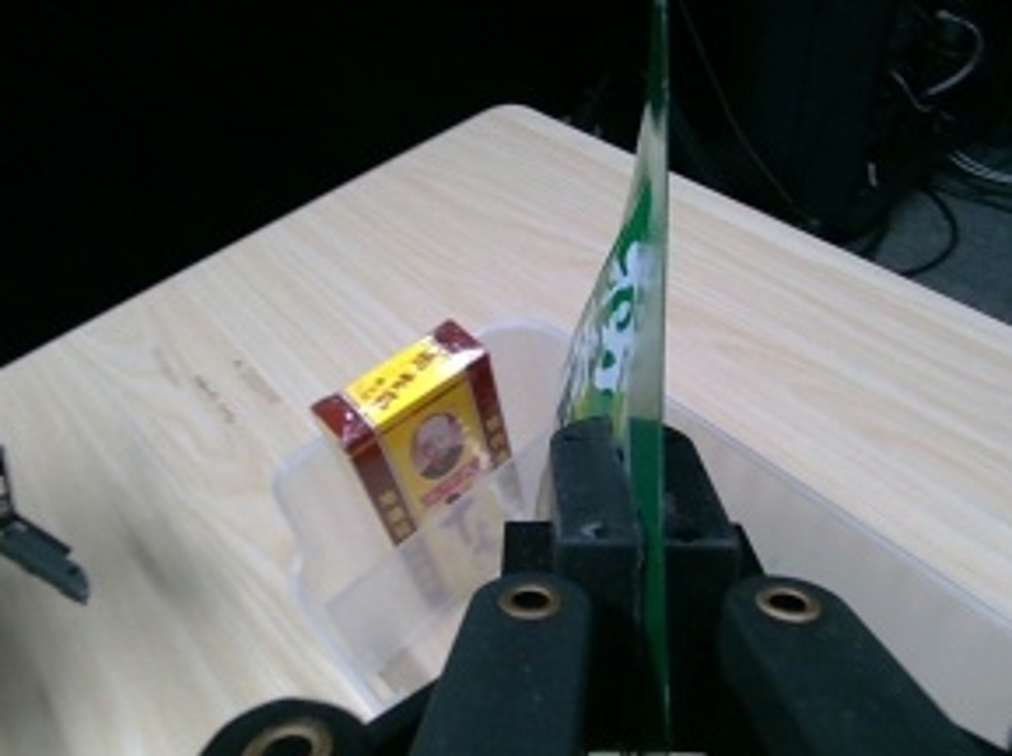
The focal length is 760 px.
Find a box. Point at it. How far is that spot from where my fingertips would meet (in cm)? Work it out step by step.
Where the fingertips would meet: at (598, 464), depth ≈ 11.2 cm
Box: at (411, 421), depth ≈ 25.4 cm
Ahead = object depth - fingertip depth = 25.4 - 11.2 = 14.2 cm
Right of the fingertips ≈ -5.1 cm
Down from the fingertips ≈ -0.6 cm
Straight-line distance = √(ahead² + right² + down²) = √(14.2² + (-5.1)² + (-0.6)²) = 15.1 cm
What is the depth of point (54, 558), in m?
0.289
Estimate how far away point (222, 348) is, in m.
0.473
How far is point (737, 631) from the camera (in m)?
0.067
